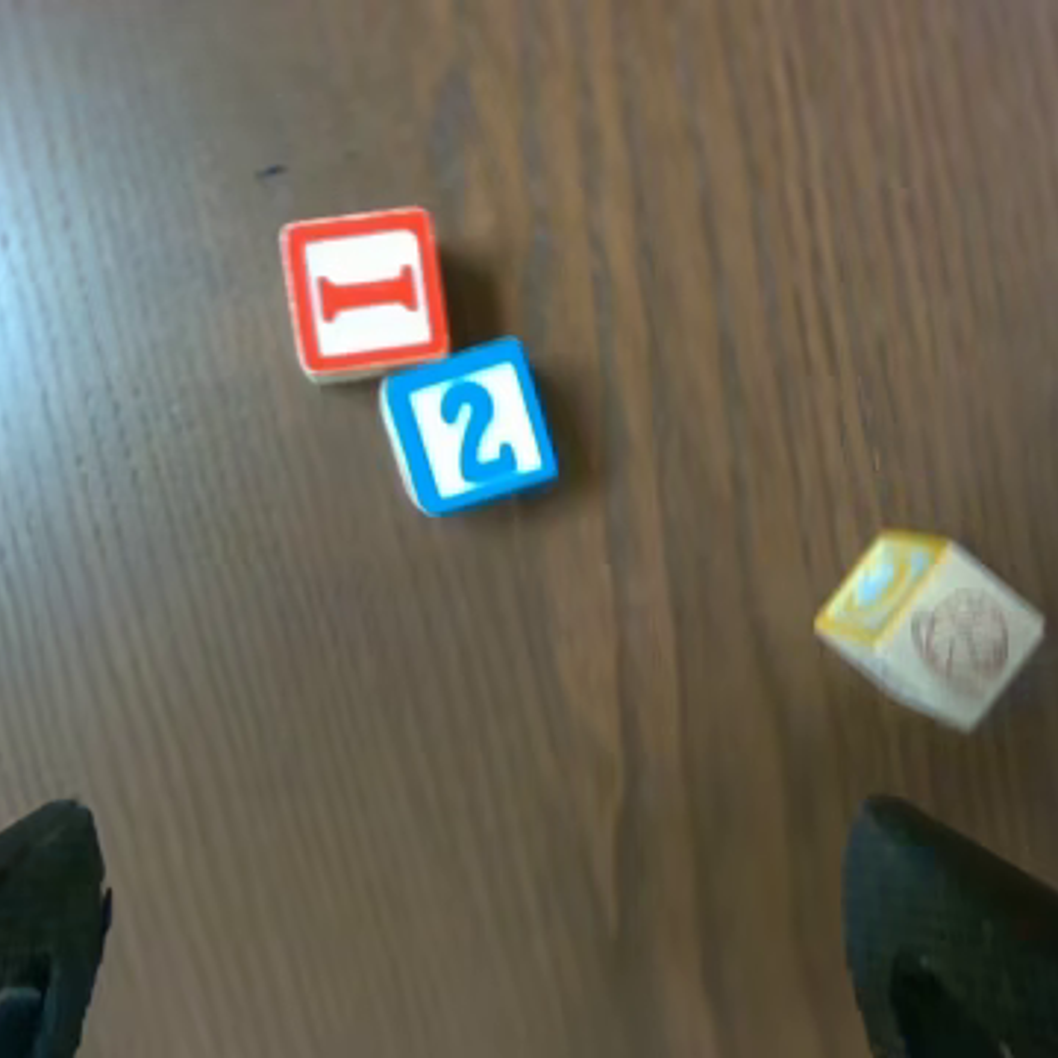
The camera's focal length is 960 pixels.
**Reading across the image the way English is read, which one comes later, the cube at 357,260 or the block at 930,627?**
the block

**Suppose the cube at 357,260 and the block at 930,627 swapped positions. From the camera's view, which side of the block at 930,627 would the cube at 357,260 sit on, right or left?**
right

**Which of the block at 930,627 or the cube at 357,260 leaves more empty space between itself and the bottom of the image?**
the cube

